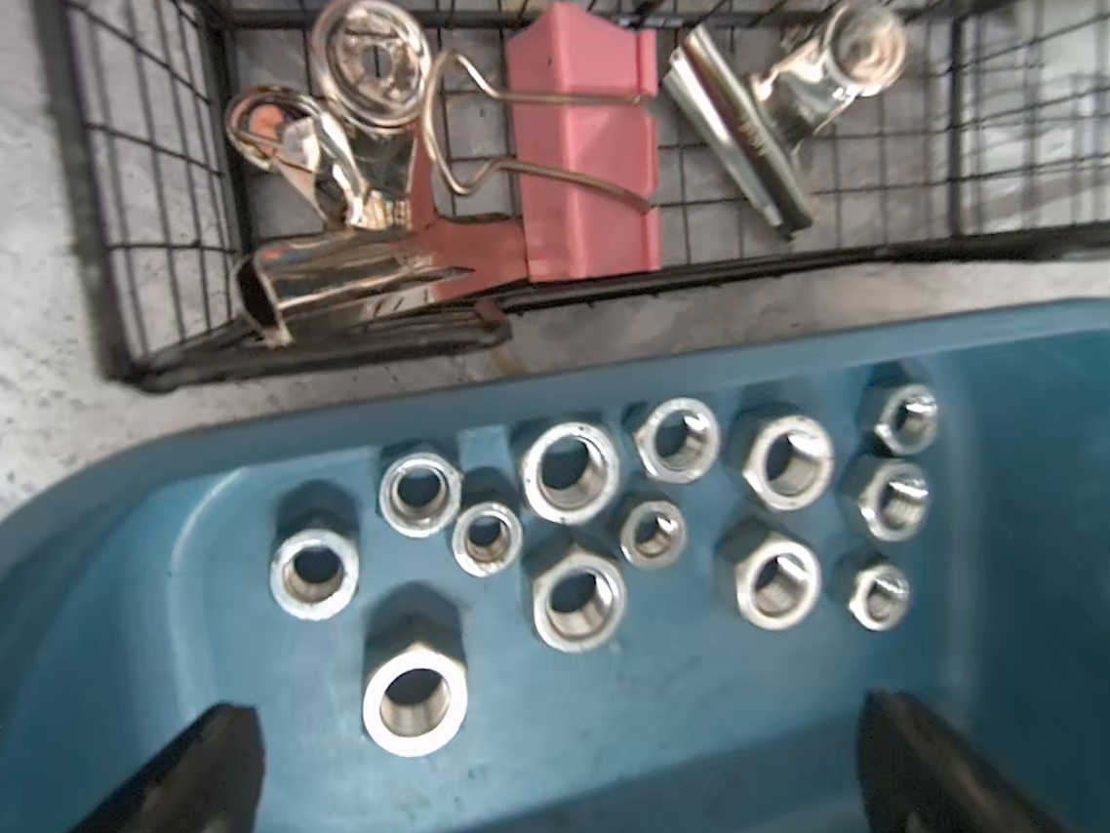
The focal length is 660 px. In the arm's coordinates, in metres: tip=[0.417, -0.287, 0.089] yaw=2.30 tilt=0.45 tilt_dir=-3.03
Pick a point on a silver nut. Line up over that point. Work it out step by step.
Silver nut: at (580, 593)
Where the gripper would land: (488, 545)
Offset right in the picture ≈ 0.024 m
Offset up in the picture ≈ -0.016 m
Picture right, in the arm's axes = (cos(yaw), sin(yaw)) = (cos(2.30), sin(2.30)) = (-0.666, 0.746)
Picture up, in the arm's axes = (-sin(yaw), cos(yaw)) = (-0.746, -0.666)
Move = offset right × picture right + offset up × picture up = 0.024 × (-0.666, 0.746) + (-0.016) × (-0.746, -0.666) = (-0.004, 0.029) m
Target = tip + move = (0.417, -0.287) + (-0.004, 0.029) = (0.413, -0.258) m
Length of the move = √((-0.004)² + 0.029²) = 0.029 m
Already lined up (within 0.02 m)? 0.029 ≥ 0.02, so no
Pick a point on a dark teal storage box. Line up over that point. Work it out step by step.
Dark teal storage box: at (646, 780)
Where the gripper would land: (488, 545)
Offset right in the picture ≈ 0.043 m
Offset up in the picture ≈ -0.071 m
Picture right, in the arm's axes = (cos(yaw), sin(yaw)) = (cos(2.30), sin(2.30)) = (-0.666, 0.746)
Picture up, in the arm's axes = (-sin(yaw), cos(yaw)) = (-0.746, -0.666)
Move = offset right × picture right + offset up × picture up = 0.043 × (-0.666, 0.746) + (-0.071) × (-0.746, -0.666) = (0.024, 0.079) m
Target = tip + move = (0.417, -0.287) + (0.024, 0.079) = (0.441, -0.208) m
Length of the move = √(0.024² + 0.079²) = 0.083 m
Already lined up (within 0.02 m)? 0.083 ≥ 0.02, so no
